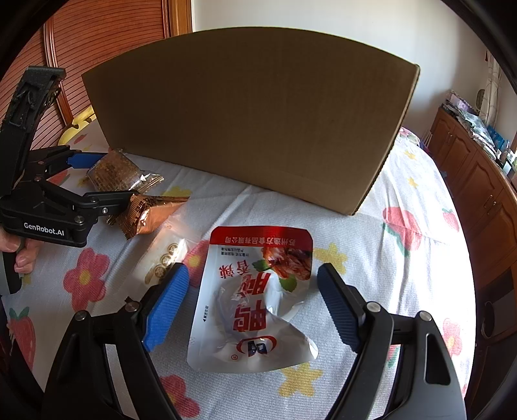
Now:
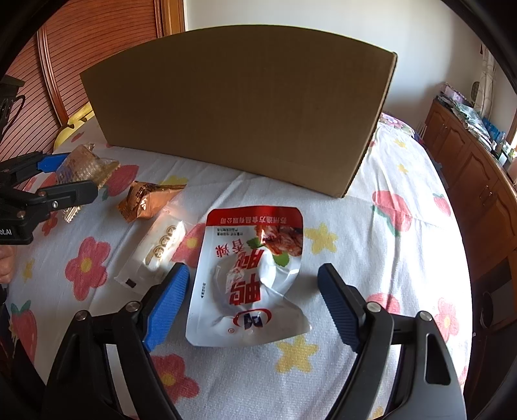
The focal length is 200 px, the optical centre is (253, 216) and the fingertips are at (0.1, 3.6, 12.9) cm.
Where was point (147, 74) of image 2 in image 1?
[151, 77]
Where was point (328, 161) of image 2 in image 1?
[341, 178]
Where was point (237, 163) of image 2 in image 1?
[243, 176]
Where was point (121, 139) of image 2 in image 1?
[123, 143]
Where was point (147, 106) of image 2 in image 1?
[150, 111]
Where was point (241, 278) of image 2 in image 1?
[246, 304]
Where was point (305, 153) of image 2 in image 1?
[318, 169]
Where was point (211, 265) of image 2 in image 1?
[214, 287]
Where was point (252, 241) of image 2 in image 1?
[259, 264]
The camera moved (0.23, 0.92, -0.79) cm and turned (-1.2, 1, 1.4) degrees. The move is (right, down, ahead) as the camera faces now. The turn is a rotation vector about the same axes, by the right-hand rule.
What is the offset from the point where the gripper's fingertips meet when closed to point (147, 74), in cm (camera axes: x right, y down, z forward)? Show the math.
Match in image 1: (151, 77)
Lens distortion: too large to triangulate
Estimated depth ≈ 10.9 cm
Right of the camera ≈ -8.2 cm
Down from the camera ≈ -11.0 cm
From the fingertips = (right, down, depth) - fingertips = (-8.2, -11.0, 10.9) - (0.1, 3.6, 12.9) = (-8.3, -14.6, -2.0) cm
If I closed now, would that point be between the fingertips? no
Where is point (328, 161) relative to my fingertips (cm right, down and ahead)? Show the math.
Match in image 1: (341, 178)
Lens distortion: small
With the camera's turn undone = (341, 178) rotated by (1.2, -1, -1.4) degrees = (336, 172)
Disparity in y = 172 - 161 = 11 px
Pixels from centre = 172 - 216 = -44 px
Depth = (focal length · move down - pixels from centre · move ahead) / disparity = (200 · 0.92 - (-44) · (-0.79)) / 11 = (184 - 34.76) / 11 = 149.24 / 11 = 13.6 cm
Right of the camera ≈ 5.5 cm
Down from the camera ≈ -4.0 cm
From the fingertips = (right, down, depth) - fingertips = (5.5, -4.0, 13.6) - (0.1, 3.6, 12.9) = (5.4, -7.6, 0.7) cm
If I closed now, would that point be between the fingertips? no
